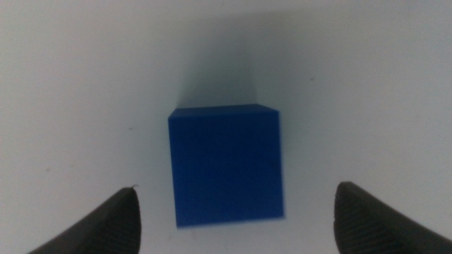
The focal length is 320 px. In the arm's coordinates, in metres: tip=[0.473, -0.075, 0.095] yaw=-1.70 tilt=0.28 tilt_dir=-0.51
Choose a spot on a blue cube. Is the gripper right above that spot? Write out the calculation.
Blue cube: at (226, 166)
Where the gripper would land: (231, 184)
Gap right in the image ≈ -0.002 m
Gap up in the image ≈ 0.009 m
Image right, in the arm's axes = (cos(yaw), sin(yaw)) = (cos(-1.70), sin(-1.70)) = (-0.129, -0.992)
Image up, in the arm's axes = (-sin(yaw), cos(yaw)) = (0.992, -0.129)
Move = gap right * image right + gap up * image up = -0.002 * (-0.129, -0.992) + 0.009 * (0.992, -0.129) = (0.009, 0.001) m
New position = tip + move = (0.473, -0.075) + (0.009, 0.001) = (0.482, -0.074) m
Distance to move = sqrt(0.009^2 + 0.001^2) = 0.009 m
Lined up (within 0.02 m)? 0.009 < 0.02, so yes
